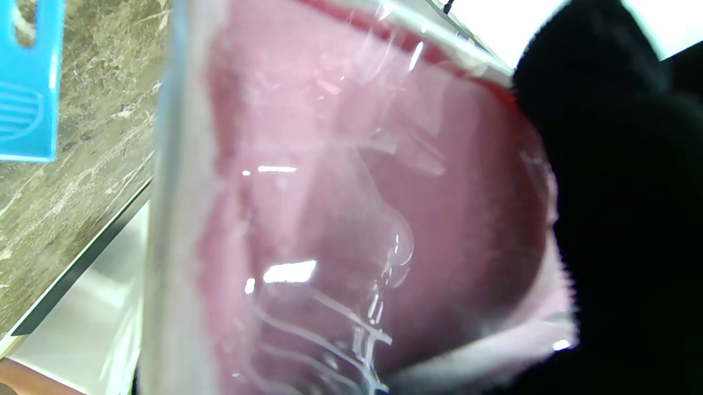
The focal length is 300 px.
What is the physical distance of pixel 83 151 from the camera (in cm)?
26.9

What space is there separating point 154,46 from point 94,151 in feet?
0.384

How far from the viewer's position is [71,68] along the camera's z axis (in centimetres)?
19.7

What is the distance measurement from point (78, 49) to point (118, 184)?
0.233 m

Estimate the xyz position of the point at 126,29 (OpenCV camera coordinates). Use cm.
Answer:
(-15.8, -12.2, 21.8)

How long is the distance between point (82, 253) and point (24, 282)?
0.131 metres

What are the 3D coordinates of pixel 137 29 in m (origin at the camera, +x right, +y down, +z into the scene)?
(-0.156, -0.128, 0.227)

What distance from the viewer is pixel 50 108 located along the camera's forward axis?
84 mm

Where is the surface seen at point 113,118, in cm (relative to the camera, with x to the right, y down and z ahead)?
(-21.2, -7.3, 27.8)

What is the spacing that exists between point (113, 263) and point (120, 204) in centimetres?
13.4

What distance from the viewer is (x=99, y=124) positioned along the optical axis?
0.264m

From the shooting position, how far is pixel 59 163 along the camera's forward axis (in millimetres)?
249

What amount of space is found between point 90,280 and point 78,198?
244mm

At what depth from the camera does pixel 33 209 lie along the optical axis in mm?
257

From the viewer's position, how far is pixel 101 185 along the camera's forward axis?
343 mm

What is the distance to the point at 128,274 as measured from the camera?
50.1 cm

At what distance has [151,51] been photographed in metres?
0.262
